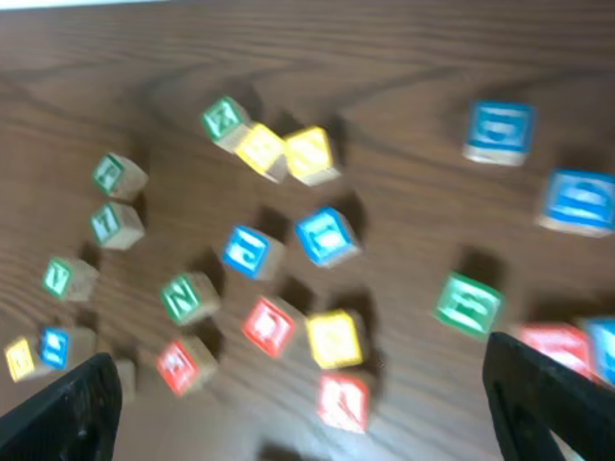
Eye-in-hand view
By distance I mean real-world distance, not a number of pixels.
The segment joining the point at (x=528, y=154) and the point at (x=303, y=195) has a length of 6.3 inches.
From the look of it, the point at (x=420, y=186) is 11.8 inches from the camera.
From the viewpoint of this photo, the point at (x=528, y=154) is 11.0 inches away.
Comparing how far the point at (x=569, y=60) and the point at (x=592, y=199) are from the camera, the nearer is the point at (x=592, y=199).
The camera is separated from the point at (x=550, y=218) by 9.7 inches.
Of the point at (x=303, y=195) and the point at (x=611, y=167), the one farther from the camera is the point at (x=303, y=195).
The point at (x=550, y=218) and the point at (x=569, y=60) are 4.5 inches apart.
